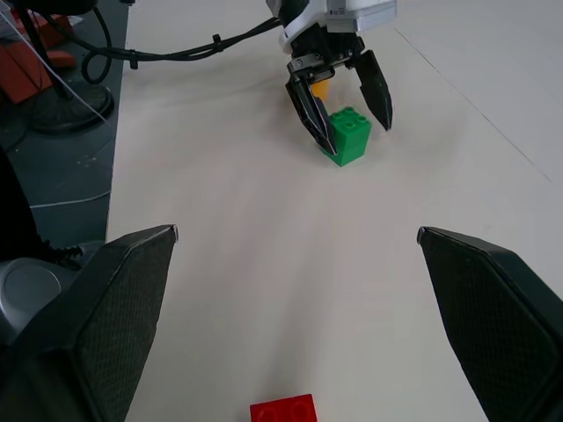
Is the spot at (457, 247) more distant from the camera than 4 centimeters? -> yes
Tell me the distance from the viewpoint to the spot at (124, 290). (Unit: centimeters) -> around 6.7 centimeters
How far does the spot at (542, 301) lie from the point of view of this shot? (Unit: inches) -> around 2.4 inches
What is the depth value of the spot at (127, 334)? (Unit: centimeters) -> around 6.9 centimeters
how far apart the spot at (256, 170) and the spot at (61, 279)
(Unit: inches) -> around 10.2 inches
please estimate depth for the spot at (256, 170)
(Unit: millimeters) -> around 316 millimeters
